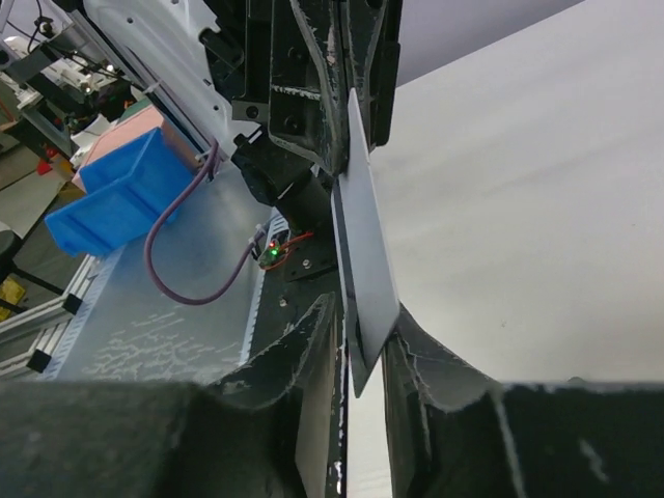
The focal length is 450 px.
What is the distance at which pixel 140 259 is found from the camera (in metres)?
0.773

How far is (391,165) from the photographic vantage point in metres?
0.594

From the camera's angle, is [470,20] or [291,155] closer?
[291,155]

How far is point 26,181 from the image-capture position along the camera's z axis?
462.0cm

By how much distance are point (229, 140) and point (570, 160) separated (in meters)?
0.350

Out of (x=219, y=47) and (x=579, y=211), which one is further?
(x=579, y=211)

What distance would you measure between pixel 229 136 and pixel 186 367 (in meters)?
0.264

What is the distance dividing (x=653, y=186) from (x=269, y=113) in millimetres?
349

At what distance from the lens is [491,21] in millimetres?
675

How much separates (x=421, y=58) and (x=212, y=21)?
18.33 inches

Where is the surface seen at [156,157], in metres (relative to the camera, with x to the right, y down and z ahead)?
(-0.306, -0.161, 0.804)

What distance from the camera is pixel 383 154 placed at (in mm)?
621

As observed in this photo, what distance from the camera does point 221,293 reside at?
0.571 m

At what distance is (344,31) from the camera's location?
169mm

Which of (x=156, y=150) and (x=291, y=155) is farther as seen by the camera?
(x=156, y=150)

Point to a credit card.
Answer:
[366, 244]

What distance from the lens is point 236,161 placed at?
487 millimetres

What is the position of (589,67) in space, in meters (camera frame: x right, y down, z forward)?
(0.311, -0.219, 0.518)
